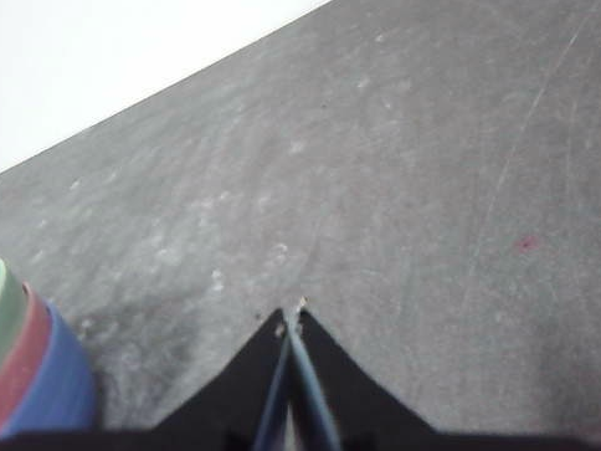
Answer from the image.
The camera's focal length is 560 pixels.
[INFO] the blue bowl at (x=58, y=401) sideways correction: left 12.4 centimetres
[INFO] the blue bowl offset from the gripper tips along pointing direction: 13.0 centimetres
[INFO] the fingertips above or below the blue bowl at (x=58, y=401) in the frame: above
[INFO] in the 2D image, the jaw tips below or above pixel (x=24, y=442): above
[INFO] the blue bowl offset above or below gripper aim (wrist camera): down 13.1 centimetres
